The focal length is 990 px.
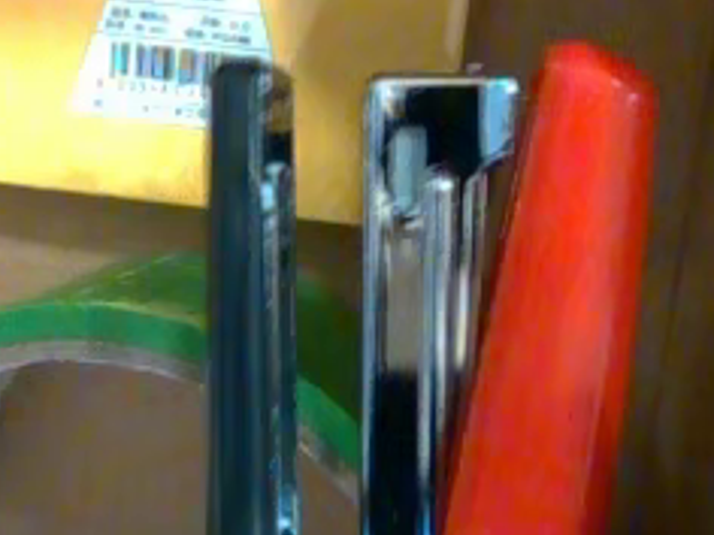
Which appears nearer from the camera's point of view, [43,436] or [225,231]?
[225,231]

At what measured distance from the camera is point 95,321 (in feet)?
0.355

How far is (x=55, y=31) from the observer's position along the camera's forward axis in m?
0.141

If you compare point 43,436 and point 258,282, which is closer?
point 258,282

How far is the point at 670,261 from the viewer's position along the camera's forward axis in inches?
5.95

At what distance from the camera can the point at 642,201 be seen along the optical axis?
8.5 cm

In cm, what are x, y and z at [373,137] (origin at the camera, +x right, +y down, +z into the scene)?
(0.2, -1.2, 9.2)

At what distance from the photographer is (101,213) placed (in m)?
0.158

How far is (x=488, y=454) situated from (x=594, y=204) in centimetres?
2.4

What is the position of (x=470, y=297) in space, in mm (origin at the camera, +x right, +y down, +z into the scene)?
(11, 3, 91)

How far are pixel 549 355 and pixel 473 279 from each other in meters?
0.011

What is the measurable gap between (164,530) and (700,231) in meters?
0.100

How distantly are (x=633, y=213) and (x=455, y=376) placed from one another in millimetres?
22

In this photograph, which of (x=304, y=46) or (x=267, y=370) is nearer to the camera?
(x=267, y=370)

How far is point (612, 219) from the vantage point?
84 mm

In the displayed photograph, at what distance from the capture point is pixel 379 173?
92 millimetres

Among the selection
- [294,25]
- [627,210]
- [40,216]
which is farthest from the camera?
[40,216]

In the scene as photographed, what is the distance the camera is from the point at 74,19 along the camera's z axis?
0.459 feet

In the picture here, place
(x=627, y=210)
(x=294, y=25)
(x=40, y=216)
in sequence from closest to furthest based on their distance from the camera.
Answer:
(x=627, y=210), (x=294, y=25), (x=40, y=216)

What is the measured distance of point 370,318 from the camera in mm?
93

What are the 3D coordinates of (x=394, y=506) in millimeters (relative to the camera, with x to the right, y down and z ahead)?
(4, 23, 92)

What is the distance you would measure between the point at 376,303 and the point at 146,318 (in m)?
0.029

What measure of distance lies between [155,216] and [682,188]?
83 millimetres
